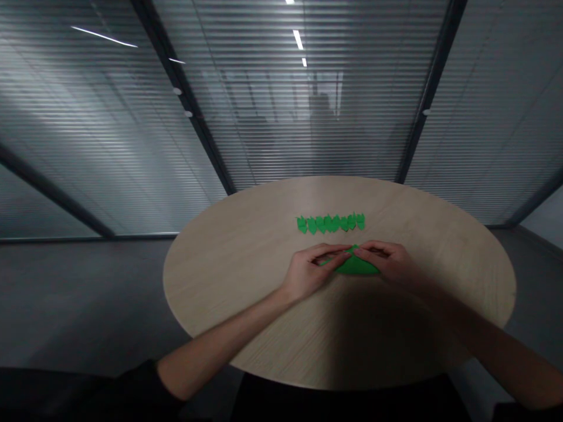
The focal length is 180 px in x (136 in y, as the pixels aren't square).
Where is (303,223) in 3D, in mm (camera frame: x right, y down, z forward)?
(63, 46, 515)

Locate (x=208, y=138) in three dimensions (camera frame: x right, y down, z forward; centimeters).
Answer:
(-37.1, -51.1, 109.8)

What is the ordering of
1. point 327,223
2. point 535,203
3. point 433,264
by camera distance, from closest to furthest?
point 433,264
point 327,223
point 535,203

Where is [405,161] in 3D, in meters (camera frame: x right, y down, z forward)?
(0.720, -0.387, 0.940)

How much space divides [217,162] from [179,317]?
40.79 inches

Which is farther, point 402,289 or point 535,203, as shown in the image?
point 535,203

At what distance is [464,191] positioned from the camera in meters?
1.041

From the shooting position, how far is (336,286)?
12.89 inches

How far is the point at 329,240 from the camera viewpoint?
460 millimetres

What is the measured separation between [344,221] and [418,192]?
1.338ft

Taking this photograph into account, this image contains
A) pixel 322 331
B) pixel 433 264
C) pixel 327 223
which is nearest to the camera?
pixel 322 331

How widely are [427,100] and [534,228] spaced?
1.627 meters

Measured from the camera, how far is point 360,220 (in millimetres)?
492

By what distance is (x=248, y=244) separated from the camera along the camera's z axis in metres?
0.485

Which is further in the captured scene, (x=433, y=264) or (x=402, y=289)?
(x=433, y=264)

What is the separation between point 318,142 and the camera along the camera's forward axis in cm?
192.6

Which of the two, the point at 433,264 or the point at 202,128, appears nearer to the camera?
the point at 433,264

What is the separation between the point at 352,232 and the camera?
0.471 meters

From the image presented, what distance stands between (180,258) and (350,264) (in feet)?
1.249

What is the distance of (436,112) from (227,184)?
50.10 inches

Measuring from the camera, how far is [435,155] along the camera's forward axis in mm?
904

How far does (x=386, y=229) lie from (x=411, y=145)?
82.3 centimetres

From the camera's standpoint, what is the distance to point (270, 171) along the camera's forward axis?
178.0cm
